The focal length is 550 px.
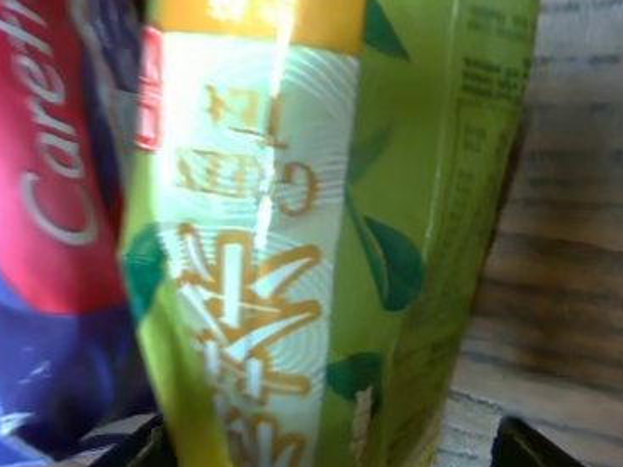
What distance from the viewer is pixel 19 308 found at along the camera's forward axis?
82mm

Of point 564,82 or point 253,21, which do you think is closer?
point 253,21

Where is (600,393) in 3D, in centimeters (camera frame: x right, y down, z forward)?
(5.7, 3.2, 10.6)

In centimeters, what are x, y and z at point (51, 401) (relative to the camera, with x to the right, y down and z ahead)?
(-3.9, 2.6, 8.4)

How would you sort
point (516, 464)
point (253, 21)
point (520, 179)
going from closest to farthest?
point (253, 21)
point (516, 464)
point (520, 179)

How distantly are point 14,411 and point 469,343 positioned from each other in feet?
0.27

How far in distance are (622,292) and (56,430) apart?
0.333 ft

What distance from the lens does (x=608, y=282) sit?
0.10m

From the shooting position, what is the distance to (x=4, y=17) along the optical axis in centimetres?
8.3

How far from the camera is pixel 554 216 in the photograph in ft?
0.34

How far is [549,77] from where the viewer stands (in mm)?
99

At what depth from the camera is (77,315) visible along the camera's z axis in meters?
0.09

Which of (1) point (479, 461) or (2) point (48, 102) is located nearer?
(2) point (48, 102)

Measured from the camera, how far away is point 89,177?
0.304ft

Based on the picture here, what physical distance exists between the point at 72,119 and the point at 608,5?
3.68 inches

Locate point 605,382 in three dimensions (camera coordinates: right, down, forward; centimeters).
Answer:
(5.8, 2.9, 10.5)

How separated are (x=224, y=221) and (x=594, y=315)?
78mm

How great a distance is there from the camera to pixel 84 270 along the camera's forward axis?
89 millimetres

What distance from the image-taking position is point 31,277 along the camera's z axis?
83 mm

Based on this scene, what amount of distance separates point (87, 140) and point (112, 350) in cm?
3.6

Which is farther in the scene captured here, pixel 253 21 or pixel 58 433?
pixel 58 433

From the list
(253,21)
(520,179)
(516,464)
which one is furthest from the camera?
(520,179)

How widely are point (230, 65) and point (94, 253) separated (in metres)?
0.04
